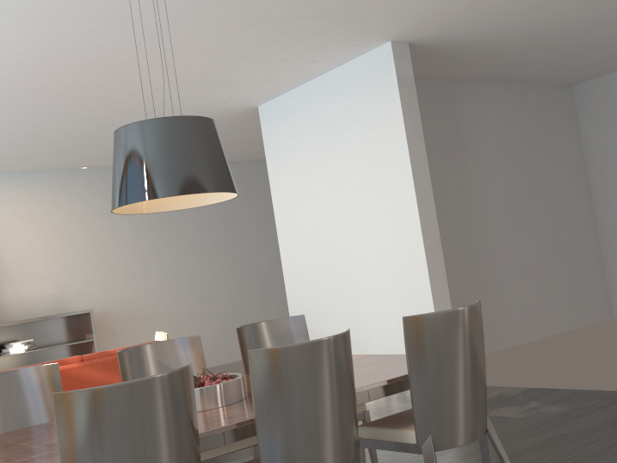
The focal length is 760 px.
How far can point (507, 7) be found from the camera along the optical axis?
6354 millimetres

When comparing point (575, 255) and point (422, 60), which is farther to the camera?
point (575, 255)

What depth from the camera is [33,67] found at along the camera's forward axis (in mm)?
6081

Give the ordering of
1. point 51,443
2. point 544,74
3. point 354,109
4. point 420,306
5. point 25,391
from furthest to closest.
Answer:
point 544,74 > point 354,109 > point 420,306 > point 25,391 > point 51,443

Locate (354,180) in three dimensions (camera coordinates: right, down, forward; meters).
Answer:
(0.44, -0.50, 7.41)

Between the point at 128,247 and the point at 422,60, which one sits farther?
the point at 128,247

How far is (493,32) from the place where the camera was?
277 inches

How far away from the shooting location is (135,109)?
7.93 m

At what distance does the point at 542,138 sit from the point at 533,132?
0.18 m

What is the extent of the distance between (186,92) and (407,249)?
8.80 feet

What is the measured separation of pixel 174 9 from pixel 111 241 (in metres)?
6.32

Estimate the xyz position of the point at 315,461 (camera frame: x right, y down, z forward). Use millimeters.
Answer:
(25, 834, 2772)

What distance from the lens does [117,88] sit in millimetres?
7028

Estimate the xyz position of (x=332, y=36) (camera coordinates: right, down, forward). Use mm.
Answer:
(204, -1649, 6437)

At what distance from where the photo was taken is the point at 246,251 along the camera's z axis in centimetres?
1237

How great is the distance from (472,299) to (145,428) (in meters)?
6.59

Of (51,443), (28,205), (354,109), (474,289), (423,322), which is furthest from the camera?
(28,205)

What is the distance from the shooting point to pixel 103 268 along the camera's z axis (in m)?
10.9

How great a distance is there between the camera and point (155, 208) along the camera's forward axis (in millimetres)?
3656

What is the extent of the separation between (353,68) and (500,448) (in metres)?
4.64

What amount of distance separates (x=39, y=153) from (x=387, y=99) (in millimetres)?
4724

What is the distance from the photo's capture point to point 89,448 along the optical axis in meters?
2.31

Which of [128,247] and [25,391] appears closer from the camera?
[25,391]
